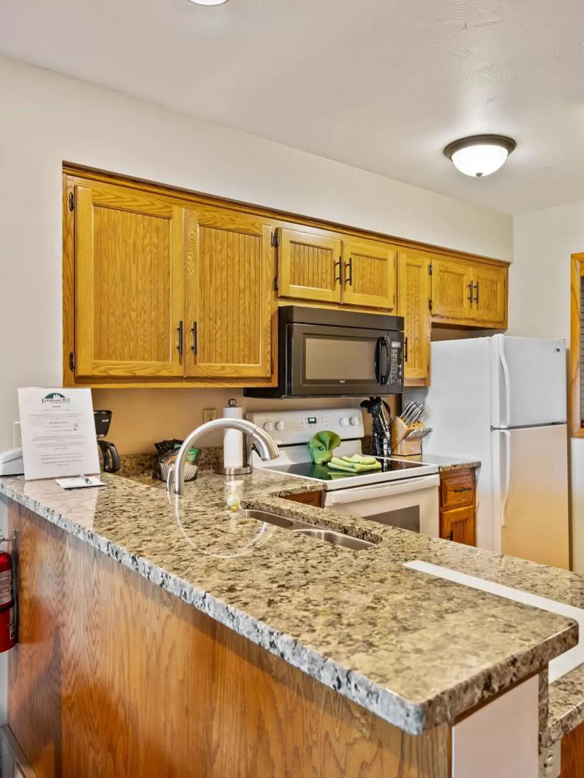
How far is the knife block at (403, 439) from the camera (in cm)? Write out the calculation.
Endpoints: (400, 416), (400, 456)
Actual size ≈ 22.4 cm
Size in pixels = 456 - 416 = 40 px
Focal length ≈ 620 px
Distance = focal length · actual size / size in pixels = 620 · 22.4 / 40 = 347.2 cm
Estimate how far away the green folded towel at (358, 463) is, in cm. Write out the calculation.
Endpoints: (327, 466), (380, 462)
Actual size ≈ 25.4 cm
Size in pixels = √((380 - 327)² + (466 - 462)²) = 53 px
Distance = focal length · actual size / size in pixels = 620 · 25.4 / 53 = 297.1 cm
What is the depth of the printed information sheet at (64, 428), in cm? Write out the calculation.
Endpoints: (58, 388), (58, 478)
Actual size ≈ 28.9 cm
Size in pixels = 478 - 388 = 90 px
Distance = focal length · actual size / size in pixels = 620 · 28.9 / 90 = 199.1 cm
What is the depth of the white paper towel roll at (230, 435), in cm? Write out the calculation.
Endpoints: (233, 406), (233, 468)
Actual size ≈ 27.7 cm
Size in pixels = 468 - 406 = 62 px
Distance = focal length · actual size / size in pixels = 620 · 27.7 / 62 = 277.0 cm
